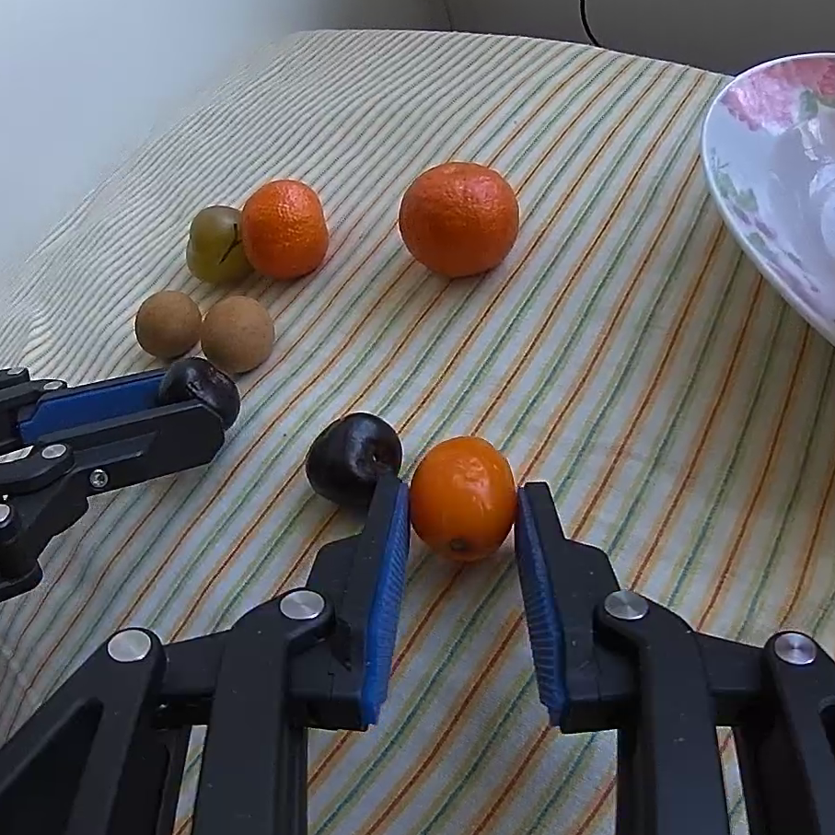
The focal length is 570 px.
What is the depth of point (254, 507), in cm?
15.1
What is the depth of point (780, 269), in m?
0.123
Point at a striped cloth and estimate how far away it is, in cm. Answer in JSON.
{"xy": [796, 489], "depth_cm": 12.0}
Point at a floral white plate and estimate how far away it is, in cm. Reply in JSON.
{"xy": [785, 135], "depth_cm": 16.9}
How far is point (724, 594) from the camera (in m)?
0.109
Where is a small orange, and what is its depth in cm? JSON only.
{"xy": [463, 489], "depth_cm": 11.4}
